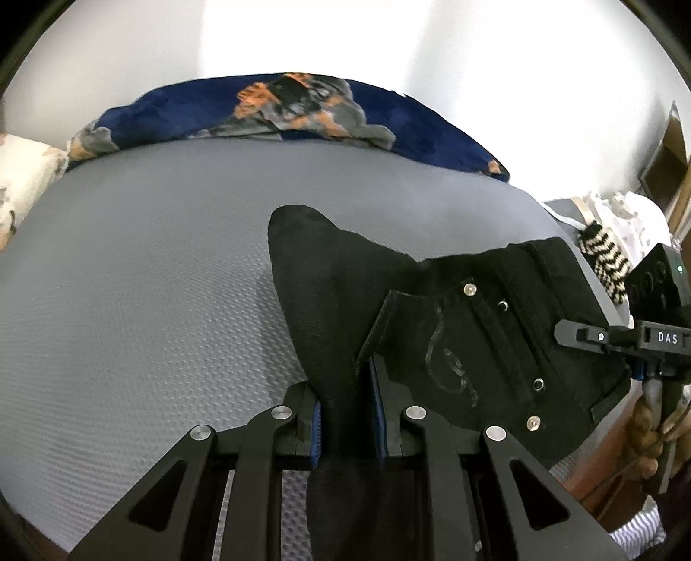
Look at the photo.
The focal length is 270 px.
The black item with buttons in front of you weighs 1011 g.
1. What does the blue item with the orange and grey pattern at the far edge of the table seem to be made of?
Soft printed fabric
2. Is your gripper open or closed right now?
Partly open
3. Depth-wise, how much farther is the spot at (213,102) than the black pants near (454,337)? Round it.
Just about 16 cm.
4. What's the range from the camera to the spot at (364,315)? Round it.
Somewhere near 14 cm.
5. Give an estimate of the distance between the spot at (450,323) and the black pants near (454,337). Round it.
Approximately 1 cm.
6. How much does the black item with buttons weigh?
The black item with buttons weighs 1011 g.
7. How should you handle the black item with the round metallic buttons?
Grip its edges gently, avoid snagging buttons
